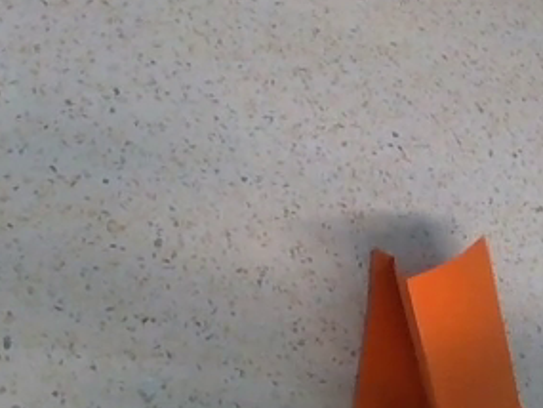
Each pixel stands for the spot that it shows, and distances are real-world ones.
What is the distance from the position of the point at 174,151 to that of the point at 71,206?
0.06 m

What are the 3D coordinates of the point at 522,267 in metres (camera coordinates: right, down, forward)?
(0.150, 0.038, 0.452)

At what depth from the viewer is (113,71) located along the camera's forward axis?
1.263 feet

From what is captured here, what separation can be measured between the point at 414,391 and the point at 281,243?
0.10 metres

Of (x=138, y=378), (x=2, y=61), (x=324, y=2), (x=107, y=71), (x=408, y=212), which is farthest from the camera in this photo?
(x=324, y=2)

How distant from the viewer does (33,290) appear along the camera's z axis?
31.9 cm

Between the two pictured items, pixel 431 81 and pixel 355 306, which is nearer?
pixel 355 306

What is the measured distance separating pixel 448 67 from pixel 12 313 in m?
0.33

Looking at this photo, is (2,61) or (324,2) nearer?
(2,61)

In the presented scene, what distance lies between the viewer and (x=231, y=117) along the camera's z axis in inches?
15.95

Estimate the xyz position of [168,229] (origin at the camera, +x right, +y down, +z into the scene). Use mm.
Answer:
(-50, 13, 360)

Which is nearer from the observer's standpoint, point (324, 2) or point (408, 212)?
point (408, 212)

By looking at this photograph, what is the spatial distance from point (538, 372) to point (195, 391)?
206 millimetres

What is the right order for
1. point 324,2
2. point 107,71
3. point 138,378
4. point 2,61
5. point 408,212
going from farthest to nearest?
1. point 324,2
2. point 408,212
3. point 107,71
4. point 2,61
5. point 138,378

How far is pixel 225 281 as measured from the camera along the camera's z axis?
36.2 cm

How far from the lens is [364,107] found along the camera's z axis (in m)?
0.45

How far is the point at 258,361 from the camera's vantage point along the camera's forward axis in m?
0.35

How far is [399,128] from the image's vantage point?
0.46 meters

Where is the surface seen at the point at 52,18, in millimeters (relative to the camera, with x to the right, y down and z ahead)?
(-114, -97, 383)

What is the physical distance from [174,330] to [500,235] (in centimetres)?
22.0

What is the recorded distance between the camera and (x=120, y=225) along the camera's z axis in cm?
35.0

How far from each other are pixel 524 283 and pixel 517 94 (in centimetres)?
14.2

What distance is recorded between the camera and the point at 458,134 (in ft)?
1.57
